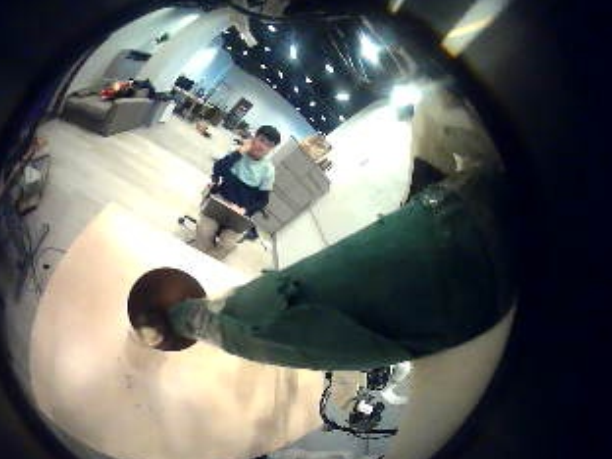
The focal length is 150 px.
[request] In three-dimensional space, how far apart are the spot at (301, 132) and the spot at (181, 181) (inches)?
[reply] About 194.3 inches.
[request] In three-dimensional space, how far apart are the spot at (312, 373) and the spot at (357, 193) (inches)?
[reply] About 78.4 inches.
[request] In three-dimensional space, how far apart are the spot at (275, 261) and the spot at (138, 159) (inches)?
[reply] About 95.9 inches.
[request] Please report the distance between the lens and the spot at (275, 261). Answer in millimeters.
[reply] About 2189 millimeters.
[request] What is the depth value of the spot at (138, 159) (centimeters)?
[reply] About 94.6 centimeters.
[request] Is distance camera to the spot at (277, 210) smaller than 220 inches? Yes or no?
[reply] Yes.
